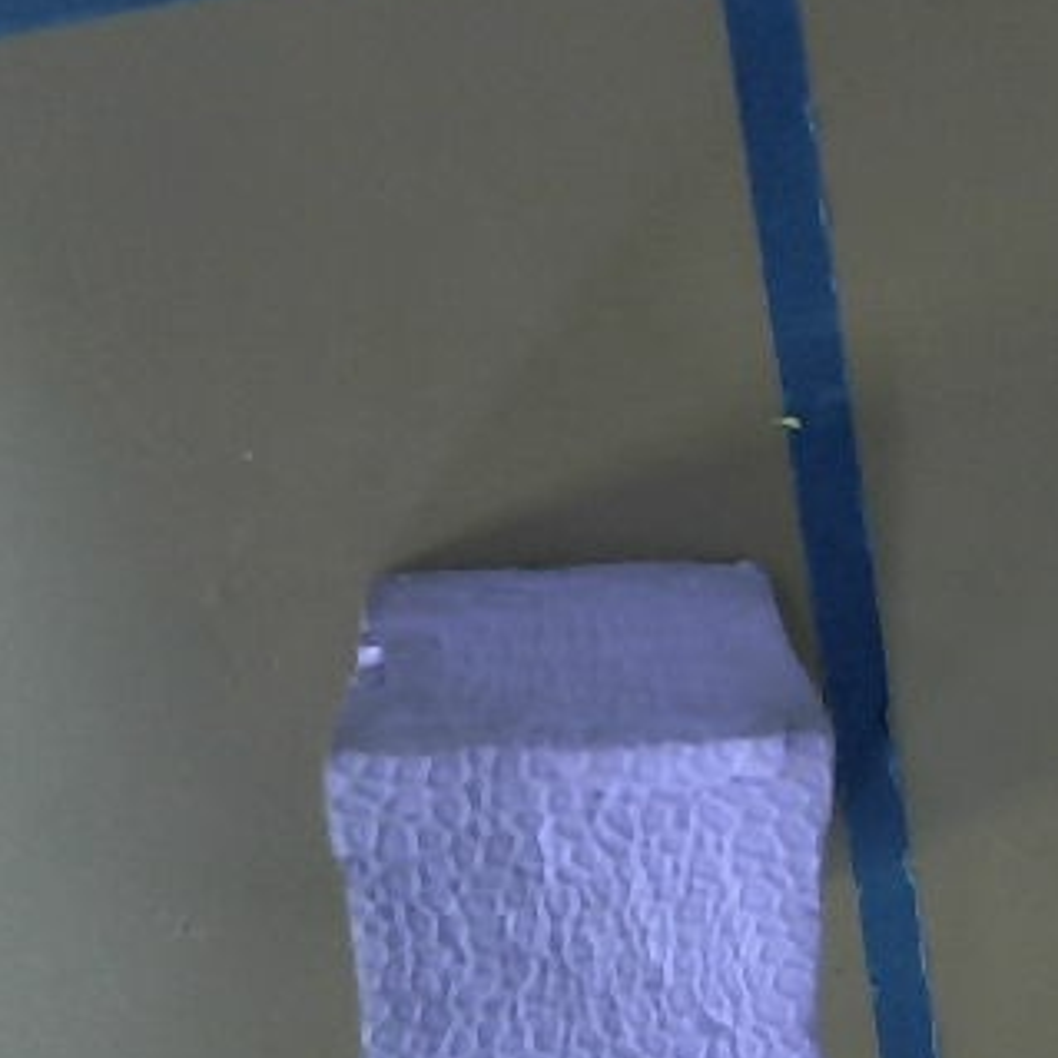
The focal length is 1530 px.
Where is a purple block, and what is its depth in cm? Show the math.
Location: (582, 880)
Endpoints: (342, 881), (823, 861)
Apparent size = √((823 − 342)² + (881 − 861)²) = 481 px
Physical size ≈ 5.5 cm
Depth = focal length × physical size / apparent size = 1530 × 5.5 / 481 = 17.5 cm
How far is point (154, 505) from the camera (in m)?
0.221
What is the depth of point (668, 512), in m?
0.228
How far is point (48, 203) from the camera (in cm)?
20.6
